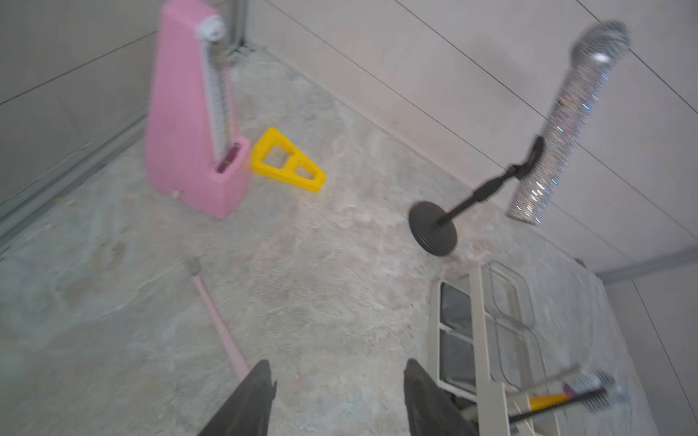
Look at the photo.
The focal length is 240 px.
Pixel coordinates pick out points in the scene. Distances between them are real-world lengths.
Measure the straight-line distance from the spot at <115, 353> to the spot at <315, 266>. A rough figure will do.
About 221mm.
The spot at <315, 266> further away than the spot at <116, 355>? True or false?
True.
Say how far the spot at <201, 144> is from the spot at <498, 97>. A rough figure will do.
About 565mm.
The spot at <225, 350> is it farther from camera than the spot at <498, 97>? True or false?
False.
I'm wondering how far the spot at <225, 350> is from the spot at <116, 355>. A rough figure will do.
About 94mm.
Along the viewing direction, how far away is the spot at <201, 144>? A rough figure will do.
About 252mm.
